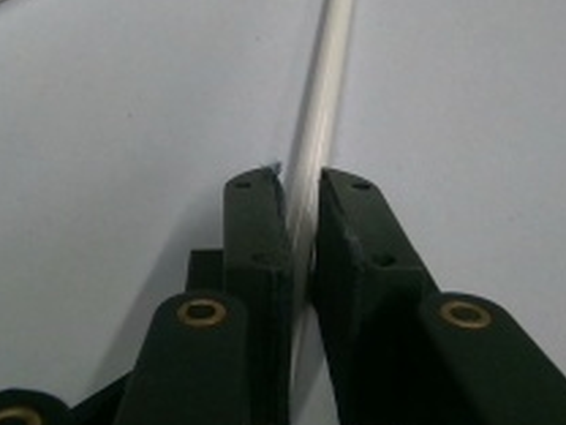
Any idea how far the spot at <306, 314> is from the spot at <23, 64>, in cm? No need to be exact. 8 centimetres
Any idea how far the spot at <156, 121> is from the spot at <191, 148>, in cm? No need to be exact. 1 centimetre
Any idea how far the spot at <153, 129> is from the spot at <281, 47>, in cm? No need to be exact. 4 centimetres
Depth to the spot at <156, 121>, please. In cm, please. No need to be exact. 12 centimetres
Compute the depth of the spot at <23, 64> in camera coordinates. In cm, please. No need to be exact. 12 centimetres
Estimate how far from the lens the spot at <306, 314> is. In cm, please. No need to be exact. 10 centimetres
